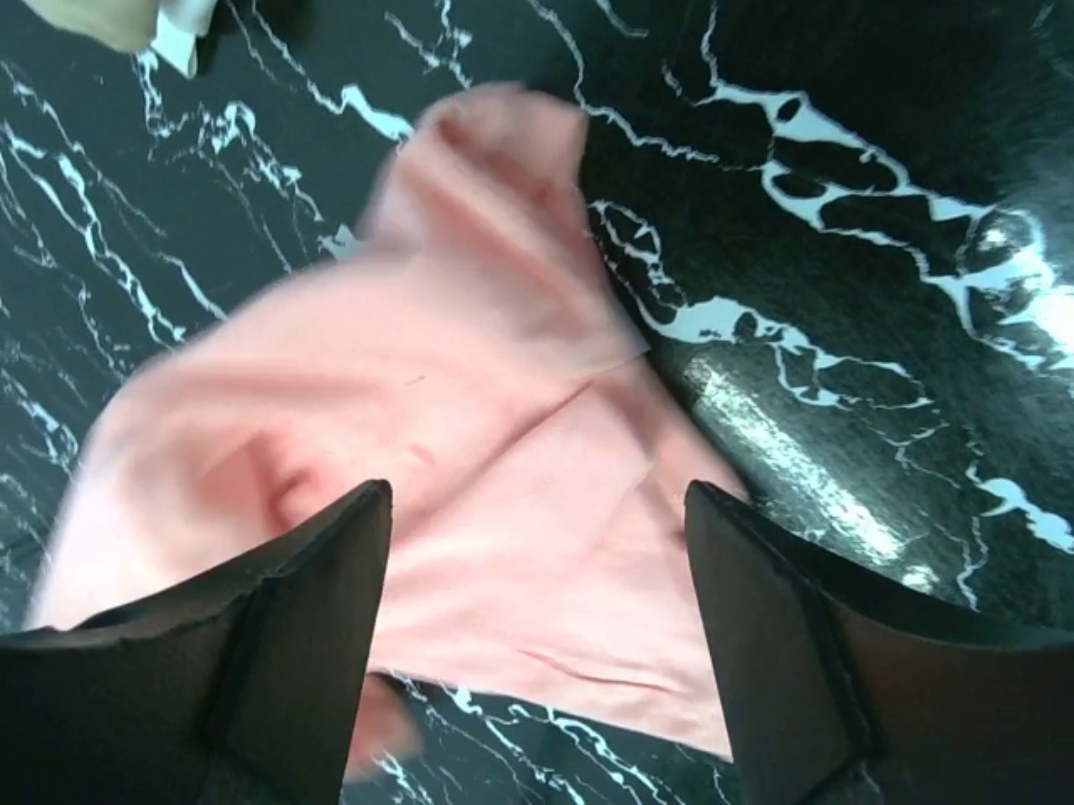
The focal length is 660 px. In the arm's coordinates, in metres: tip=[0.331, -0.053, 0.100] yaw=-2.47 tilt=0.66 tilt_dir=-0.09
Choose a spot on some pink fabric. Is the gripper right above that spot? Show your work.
Pink fabric: at (460, 364)
Going straight down, the gripper lands at: (670, 366)
Gap right in the image: about -0.065 m
Gap up in the image: about -0.001 m
Image right, in the arm's axes = (cos(yaw), sin(yaw)) = (cos(-2.47), sin(-2.47)) = (-0.783, -0.622)
Image up, in the arm's axes = (-sin(yaw), cos(yaw)) = (0.622, -0.783)
Move = gap right * image right + gap up * image up = -0.065 * (-0.783, -0.622) + (-0.001) * (0.622, -0.783) = (0.050, 0.041) m
Target = tip + move = (0.331, -0.053) + (0.050, 0.041) = (0.381, -0.012) m
Distance to move = sqrt(0.050^2 + 0.041^2) = 0.065 m
Lined up (within 0.02 m)? 0.065 >= 0.02, so no
